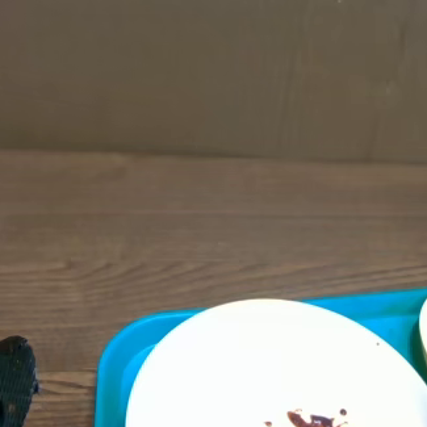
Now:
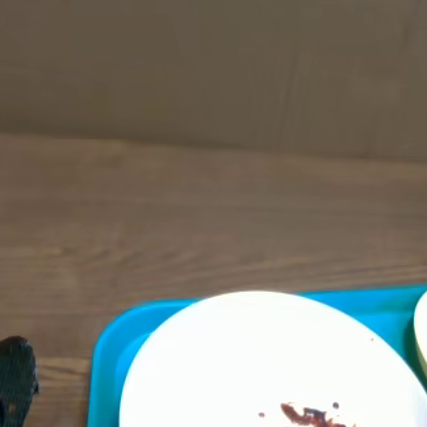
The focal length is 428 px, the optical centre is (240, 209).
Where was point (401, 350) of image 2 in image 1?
[407, 353]
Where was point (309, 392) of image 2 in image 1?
[316, 397]
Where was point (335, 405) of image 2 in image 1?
[343, 411]
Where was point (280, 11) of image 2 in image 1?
[275, 19]
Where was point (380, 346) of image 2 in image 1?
[385, 349]
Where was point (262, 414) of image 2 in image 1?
[268, 423]
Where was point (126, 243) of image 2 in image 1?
[129, 255]
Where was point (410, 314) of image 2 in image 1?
[416, 317]
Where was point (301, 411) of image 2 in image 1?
[308, 419]
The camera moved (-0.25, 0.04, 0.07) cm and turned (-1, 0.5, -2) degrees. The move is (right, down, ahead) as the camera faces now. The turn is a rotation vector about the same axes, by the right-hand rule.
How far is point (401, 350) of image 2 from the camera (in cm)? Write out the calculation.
Same point in image 1: (407, 353)
Lens distortion: small
With the camera's turn undone = (407, 353) rotated by (1, -0.5, 2) degrees = (397, 350)
Shift in x = 397 - 401 = -4 px, too small to triangulate
Depth ≈ 33.0 cm
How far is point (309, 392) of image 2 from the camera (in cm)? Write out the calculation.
Same point in image 1: (316, 397)
Lens distortion: small
With the camera's turn undone = (316, 397) rotated by (1, -0.5, 2) degrees = (305, 390)
Shift in x = 305 - 309 = -4 px, too small to triangulate
Depth ≈ 27.9 cm
